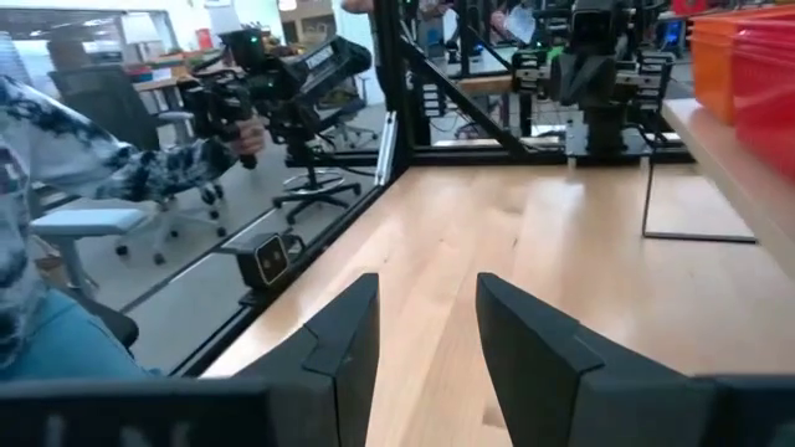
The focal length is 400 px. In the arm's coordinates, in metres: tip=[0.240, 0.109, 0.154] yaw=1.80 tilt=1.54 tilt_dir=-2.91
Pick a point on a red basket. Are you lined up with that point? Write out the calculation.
Red basket: at (763, 55)
Where the gripper would land if it went straight down: below the picture
Error right in the picture ≈ 0.185 m
Error up in the picture ≈ 0.131 m
Picture right, in the arm's axes = (cos(yaw), sin(yaw)) = (cos(1.80), sin(1.80)) = (-0.227, 0.974)
Picture up, in the arm's axes = (-sin(yaw), cos(yaw)) = (-0.974, -0.227)
Move = error right × picture right + error up × picture up = 0.185 × (-0.227, 0.974) + 0.131 × (-0.974, -0.227) = (-0.170, 0.150) m
New position = tip + move = (0.240, 0.109) + (-0.170, 0.150) = (0.070, 0.259) m
Distance to move = √((-0.170)² + 0.150²) = 0.227 m
Lined up (within 0.02 m)? 0.227 ≥ 0.02, so no
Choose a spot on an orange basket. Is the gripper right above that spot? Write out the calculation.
Orange basket: at (711, 37)
Where the gripper would land if it went straight down: below the picture
Error right in the picture ≈ 0.227 m
Error up in the picture ≈ 0.229 m
Picture right, in the arm's axes = (cos(yaw), sin(yaw)) = (cos(1.80), sin(1.80)) = (-0.227, 0.974)
Picture up, in the arm's axes = (-sin(yaw), cos(yaw)) = (-0.974, -0.227)
Move = error right × picture right + error up × picture up = 0.227 × (-0.227, 0.974) + 0.229 × (-0.974, -0.227) = (-0.275, 0.169) m
New position = tip + move = (0.240, 0.109) + (-0.275, 0.169) = (-0.035, 0.278) m
Distance to move = √((-0.275)² + 0.169²) = 0.323 m
Lined up (within 0.02 m)? 0.323 ≥ 0.02, so no
